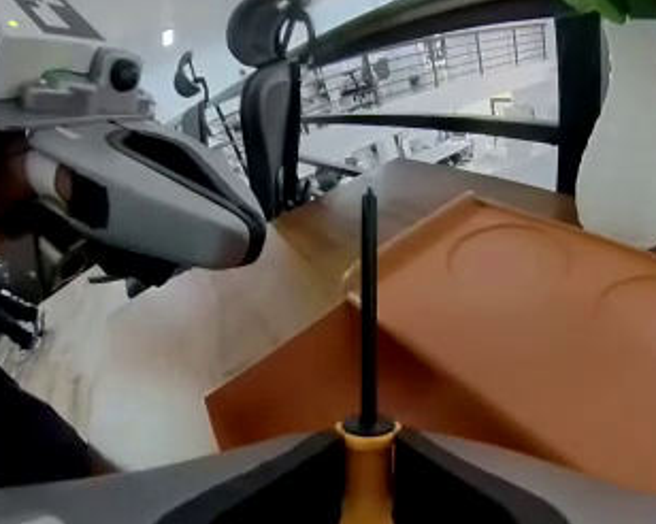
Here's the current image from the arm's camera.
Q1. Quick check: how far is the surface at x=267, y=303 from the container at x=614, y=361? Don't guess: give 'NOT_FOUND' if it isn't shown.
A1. Approx. 33.8 cm.

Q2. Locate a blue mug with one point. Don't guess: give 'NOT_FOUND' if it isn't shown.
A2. NOT_FOUND

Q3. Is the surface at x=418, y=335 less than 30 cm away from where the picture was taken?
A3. Yes.

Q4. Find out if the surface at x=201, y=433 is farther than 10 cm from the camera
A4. Yes.

